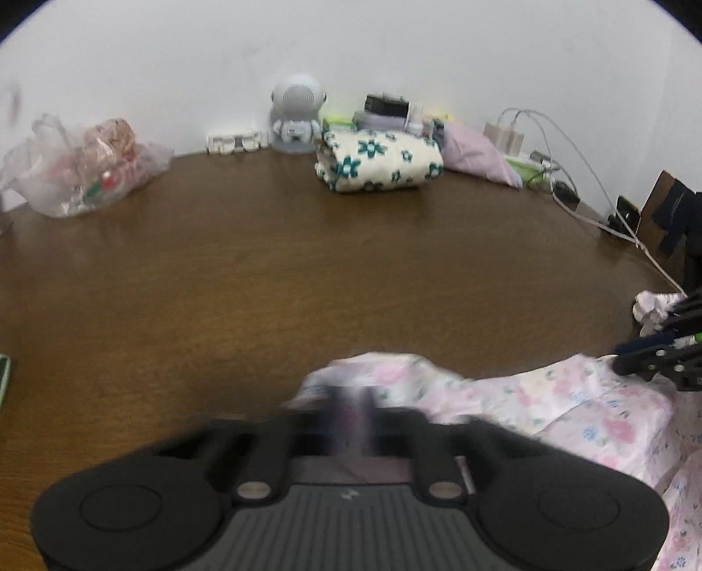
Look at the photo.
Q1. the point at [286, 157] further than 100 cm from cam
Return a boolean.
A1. false

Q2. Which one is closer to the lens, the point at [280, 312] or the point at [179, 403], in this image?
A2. point at [179, 403]

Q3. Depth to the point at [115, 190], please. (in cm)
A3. 31.6

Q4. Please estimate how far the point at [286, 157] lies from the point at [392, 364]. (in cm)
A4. 40.9

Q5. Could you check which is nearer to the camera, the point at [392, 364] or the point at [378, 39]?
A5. point at [392, 364]

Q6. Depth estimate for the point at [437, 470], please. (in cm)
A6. 6.4

